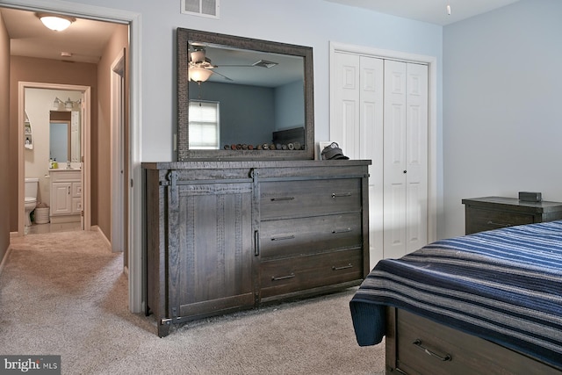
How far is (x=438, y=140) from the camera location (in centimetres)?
441

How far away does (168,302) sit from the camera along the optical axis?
2.58m

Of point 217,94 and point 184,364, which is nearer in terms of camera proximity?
point 184,364

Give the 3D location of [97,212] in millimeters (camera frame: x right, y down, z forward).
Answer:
(-2908, 404, 6516)

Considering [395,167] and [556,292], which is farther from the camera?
[395,167]

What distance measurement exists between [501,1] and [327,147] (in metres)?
2.09

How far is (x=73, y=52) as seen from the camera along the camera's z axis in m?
5.62

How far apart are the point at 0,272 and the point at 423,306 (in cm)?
408

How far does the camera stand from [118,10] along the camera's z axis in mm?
2840

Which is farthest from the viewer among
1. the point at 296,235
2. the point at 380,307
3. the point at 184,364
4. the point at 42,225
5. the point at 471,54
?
the point at 42,225

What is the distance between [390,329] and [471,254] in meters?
0.50

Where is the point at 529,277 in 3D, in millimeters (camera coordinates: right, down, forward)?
(842, 303, 1388)

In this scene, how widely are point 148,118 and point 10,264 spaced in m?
2.71

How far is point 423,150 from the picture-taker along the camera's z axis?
14.3ft

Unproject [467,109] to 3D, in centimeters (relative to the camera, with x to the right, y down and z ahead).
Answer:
(190, -80, 418)

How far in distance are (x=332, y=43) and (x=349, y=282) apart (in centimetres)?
209

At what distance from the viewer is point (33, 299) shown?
10.8 ft

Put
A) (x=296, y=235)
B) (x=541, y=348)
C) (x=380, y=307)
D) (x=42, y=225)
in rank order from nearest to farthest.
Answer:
1. (x=541, y=348)
2. (x=380, y=307)
3. (x=296, y=235)
4. (x=42, y=225)

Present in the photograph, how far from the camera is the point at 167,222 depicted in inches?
102

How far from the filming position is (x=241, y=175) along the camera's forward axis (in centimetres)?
281

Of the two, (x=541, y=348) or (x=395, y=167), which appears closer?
(x=541, y=348)

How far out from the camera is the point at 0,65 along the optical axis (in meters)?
4.11

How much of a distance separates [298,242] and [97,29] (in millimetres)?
3421
